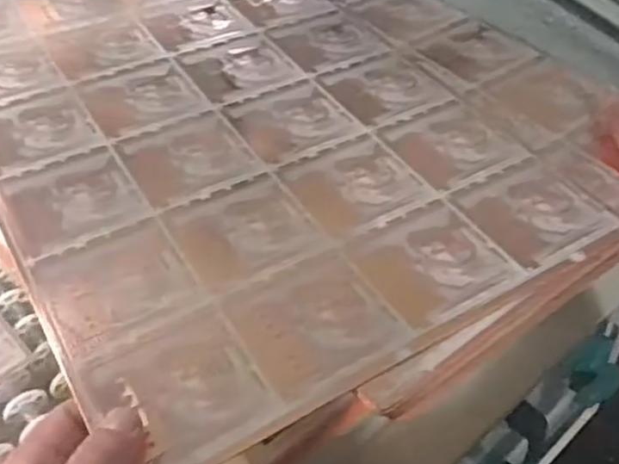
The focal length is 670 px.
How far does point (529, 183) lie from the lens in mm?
460

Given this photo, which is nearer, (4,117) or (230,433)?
(230,433)

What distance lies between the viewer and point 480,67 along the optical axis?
0.568 meters

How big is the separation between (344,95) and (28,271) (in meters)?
0.267

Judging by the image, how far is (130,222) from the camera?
436mm

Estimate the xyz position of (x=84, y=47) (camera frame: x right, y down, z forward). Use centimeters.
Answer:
(-18.4, -15.0, 56.8)

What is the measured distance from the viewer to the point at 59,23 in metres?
0.592

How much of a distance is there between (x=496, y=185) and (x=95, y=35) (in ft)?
1.171

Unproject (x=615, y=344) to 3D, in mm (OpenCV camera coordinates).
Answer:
(373, 138, 804)

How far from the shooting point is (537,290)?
1.302ft

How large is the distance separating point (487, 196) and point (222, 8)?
31.5 centimetres

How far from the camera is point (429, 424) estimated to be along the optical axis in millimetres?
574

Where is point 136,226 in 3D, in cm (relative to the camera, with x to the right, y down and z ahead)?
(-11.0, -0.3, 43.3)

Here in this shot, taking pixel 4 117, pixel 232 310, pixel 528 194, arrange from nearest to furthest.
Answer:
1. pixel 232 310
2. pixel 528 194
3. pixel 4 117

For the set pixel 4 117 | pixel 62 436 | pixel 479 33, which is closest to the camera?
pixel 62 436

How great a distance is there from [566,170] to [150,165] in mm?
290

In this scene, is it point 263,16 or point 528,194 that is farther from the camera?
point 263,16

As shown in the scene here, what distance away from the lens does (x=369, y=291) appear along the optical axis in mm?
395

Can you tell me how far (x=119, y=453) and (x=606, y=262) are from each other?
313mm

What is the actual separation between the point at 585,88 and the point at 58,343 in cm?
43.9

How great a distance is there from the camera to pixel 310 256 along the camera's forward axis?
0.414m

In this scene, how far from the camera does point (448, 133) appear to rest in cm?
49.8

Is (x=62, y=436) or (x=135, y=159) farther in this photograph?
(x=135, y=159)
